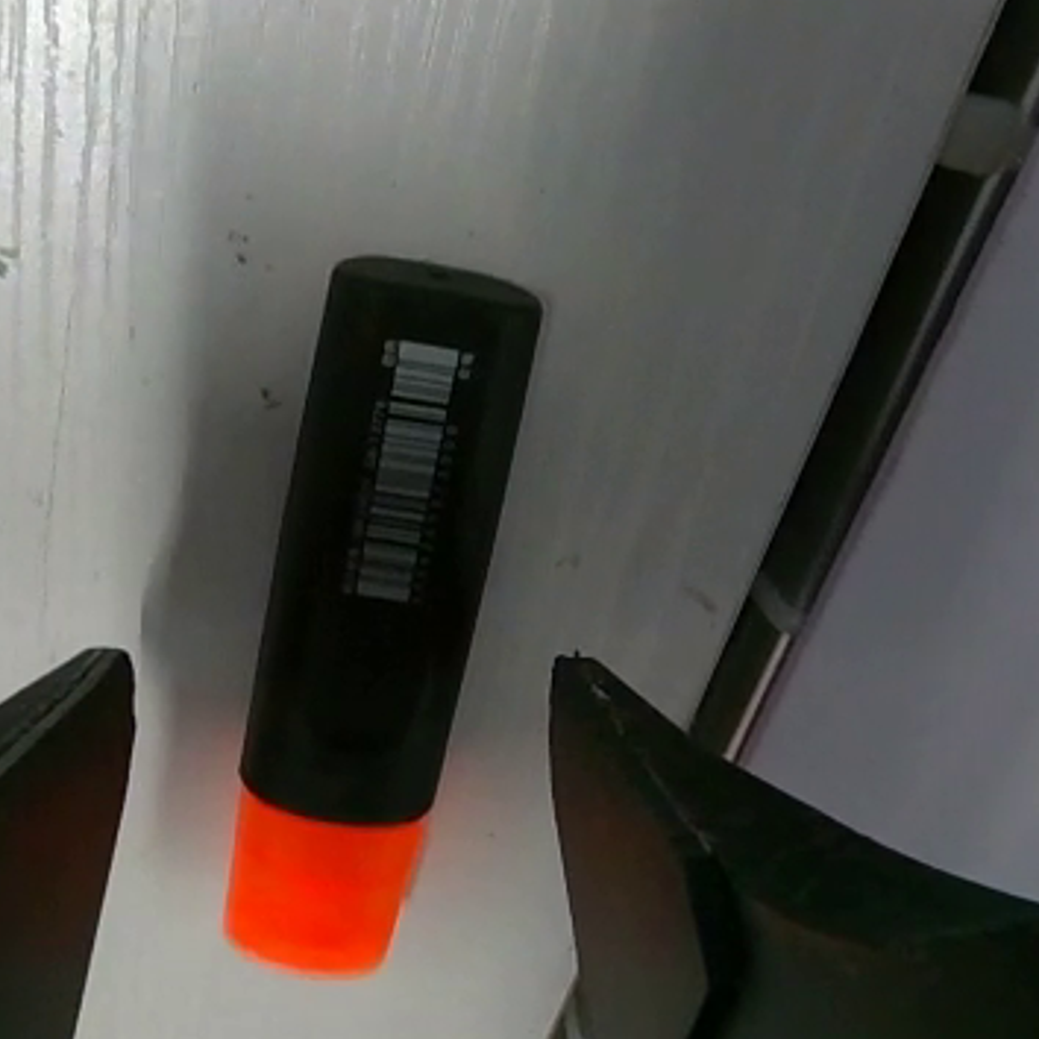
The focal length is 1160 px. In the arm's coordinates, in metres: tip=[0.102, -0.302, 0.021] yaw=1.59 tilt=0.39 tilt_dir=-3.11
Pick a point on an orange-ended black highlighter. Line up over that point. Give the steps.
Orange-ended black highlighter: at (394, 526)
Spot straight below the gripper: (335, 680)
Gap right in the picture ≈ 0.007 m
Gap up in the picture ≈ 0.024 m
Picture right, in the arm's axes = (cos(yaw), sin(yaw)) = (cos(1.59), sin(1.59)) = (-0.019, 1.000)
Picture up, in the arm's axes = (-sin(yaw), cos(yaw)) = (-1.000, -0.019)
Move = gap right × picture right + gap up × picture up = 0.007 × (-0.019, 1.000) + 0.024 × (-1.000, -0.019) = (-0.024, 0.007) m
Goal = tip + move = (0.102, -0.302) + (-0.024, 0.007) = (0.078, -0.295) m
Length of the move = √((-0.024)² + 0.007²) = 0.025 m
Already lined up (within 0.02 m)? 0.025 ≥ 0.02, so no
